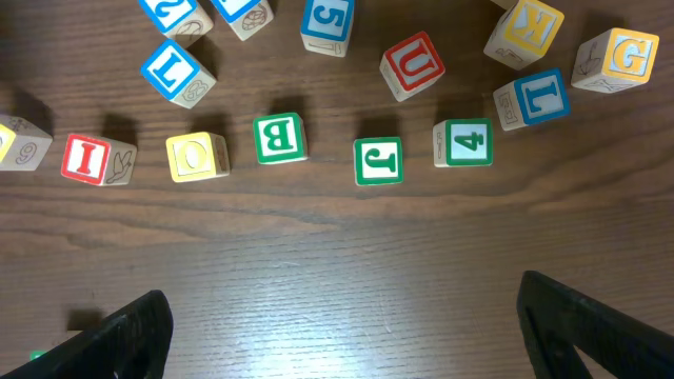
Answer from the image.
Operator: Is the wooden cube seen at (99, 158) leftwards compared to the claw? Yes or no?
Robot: yes
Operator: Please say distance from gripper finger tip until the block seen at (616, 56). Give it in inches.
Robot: Roughly 9.6 inches.
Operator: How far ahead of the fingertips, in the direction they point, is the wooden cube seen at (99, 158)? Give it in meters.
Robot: Close to 0.140 meters.
